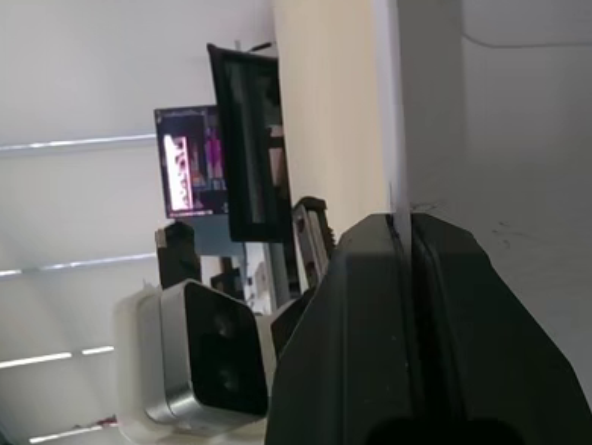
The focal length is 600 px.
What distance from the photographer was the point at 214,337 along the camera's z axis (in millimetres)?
202

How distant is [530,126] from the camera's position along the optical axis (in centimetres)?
10.5

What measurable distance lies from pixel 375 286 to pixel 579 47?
0.065 metres

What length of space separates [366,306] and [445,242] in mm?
17

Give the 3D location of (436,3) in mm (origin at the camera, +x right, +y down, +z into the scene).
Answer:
(25, -39, 102)

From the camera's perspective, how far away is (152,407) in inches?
7.65

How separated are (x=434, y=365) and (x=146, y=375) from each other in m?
0.147

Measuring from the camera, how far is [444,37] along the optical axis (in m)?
0.103

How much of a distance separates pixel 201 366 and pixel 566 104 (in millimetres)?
136

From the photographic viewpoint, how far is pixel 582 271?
0.354 feet

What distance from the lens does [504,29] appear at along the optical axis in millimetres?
103

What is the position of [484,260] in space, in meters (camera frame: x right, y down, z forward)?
(0.024, 0.005, 0.076)

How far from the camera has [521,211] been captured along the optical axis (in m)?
0.107

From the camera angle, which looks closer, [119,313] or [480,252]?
[480,252]

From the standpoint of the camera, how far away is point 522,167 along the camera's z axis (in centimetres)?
10.6

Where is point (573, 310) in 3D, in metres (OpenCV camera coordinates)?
(0.052, 0.016, 0.109)

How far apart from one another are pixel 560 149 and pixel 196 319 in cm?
13.2

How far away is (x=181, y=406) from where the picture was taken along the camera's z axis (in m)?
0.190

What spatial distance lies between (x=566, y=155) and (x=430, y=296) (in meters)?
0.052
